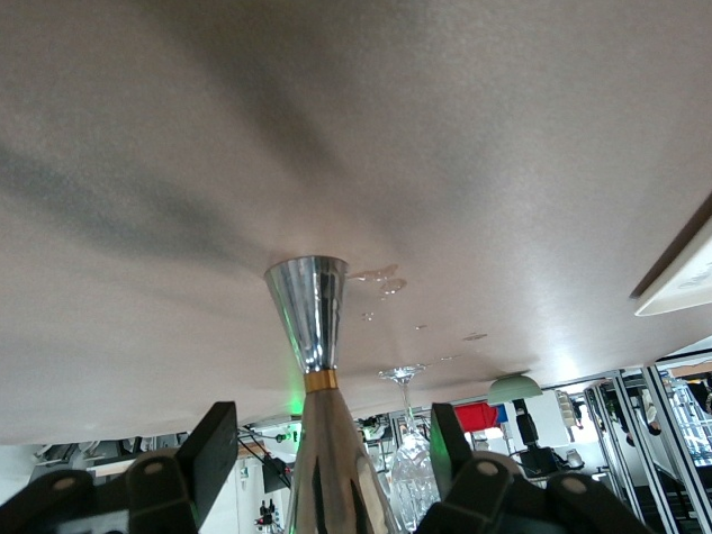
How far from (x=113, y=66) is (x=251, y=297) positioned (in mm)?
153

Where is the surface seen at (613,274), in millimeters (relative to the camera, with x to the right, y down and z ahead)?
(182, 6, 305)

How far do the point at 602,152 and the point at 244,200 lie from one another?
123mm

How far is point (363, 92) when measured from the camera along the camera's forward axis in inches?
4.20

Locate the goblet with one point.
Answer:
[407,447]

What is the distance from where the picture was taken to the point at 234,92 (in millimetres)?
100

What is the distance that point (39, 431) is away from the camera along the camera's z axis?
584mm

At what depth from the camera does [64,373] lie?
0.32 m

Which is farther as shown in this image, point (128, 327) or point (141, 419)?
point (141, 419)

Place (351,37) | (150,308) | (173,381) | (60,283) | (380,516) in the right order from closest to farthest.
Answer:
(351,37), (380,516), (60,283), (150,308), (173,381)

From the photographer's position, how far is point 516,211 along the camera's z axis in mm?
183

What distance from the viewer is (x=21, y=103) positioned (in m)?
0.09

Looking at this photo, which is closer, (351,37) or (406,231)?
(351,37)

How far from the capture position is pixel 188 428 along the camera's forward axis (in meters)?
0.95

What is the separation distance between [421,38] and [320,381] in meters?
0.14

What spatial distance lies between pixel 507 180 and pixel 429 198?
2.9 centimetres

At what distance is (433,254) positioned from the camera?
21.4 cm

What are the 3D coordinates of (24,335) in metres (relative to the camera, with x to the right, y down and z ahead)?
(-0.174, 0.036, 0.228)
